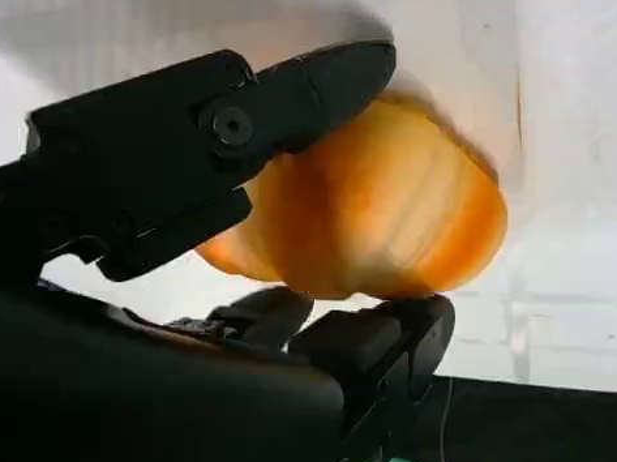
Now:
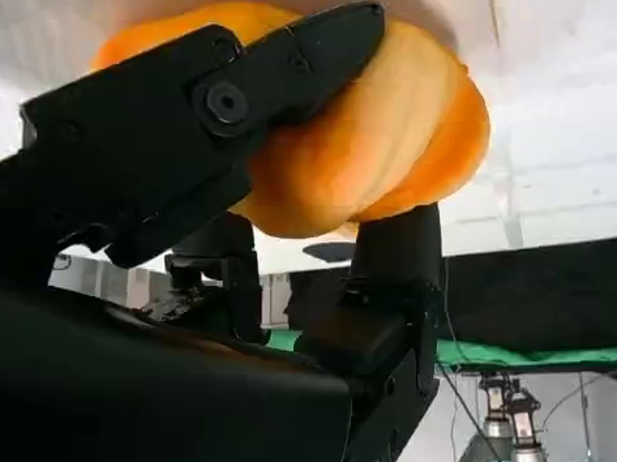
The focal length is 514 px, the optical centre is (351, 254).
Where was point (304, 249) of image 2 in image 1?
hidden
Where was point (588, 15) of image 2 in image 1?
[616, 141]
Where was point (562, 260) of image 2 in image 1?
[572, 409]
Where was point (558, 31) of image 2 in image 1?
[584, 153]
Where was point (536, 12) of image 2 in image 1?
[563, 128]
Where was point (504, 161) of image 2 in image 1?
[517, 284]
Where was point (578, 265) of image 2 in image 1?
[588, 418]
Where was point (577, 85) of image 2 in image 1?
[599, 214]
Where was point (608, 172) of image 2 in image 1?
out of view
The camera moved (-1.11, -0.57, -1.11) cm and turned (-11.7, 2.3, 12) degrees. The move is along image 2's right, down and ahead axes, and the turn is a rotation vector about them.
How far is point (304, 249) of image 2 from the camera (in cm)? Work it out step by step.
Same point in image 1: hidden, so can't triangulate
Depth ≈ 43.9 cm
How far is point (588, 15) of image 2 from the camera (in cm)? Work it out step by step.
Same point in image 1: (616, 141)
Lens distortion: small
Without the rotation = (616, 141) rotated by (11.7, -2.3, -12) degrees = (568, -27)
Disparity in y = -27 − 15 = -42 px
Pixels from centre = -27 − 254 = -281 px
Depth = (focal length × move down − pixels from centre × move ahead) ÷ disparity = (514 × (-0.57) − (-281) × (-1.11)) ÷ (-42) = (-292.98 − 311.91) ÷ (-42) = -604.89 ÷ (-42) = 14.4 cm
